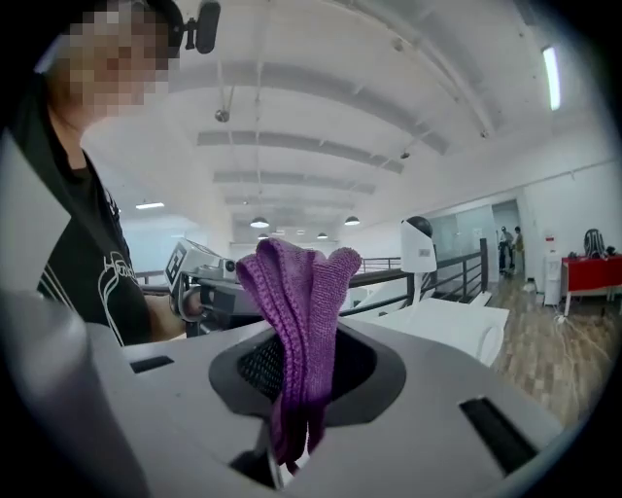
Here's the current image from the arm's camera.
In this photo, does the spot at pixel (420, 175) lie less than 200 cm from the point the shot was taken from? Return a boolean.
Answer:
false
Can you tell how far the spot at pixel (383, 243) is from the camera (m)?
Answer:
around 5.743 m
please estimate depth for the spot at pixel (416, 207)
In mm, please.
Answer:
around 4146 mm
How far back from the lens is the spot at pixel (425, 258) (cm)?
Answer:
around 26.6 cm
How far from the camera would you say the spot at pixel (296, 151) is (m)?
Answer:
around 3.505 m
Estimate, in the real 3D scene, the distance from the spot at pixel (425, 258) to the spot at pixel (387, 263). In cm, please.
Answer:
around 601.9 cm
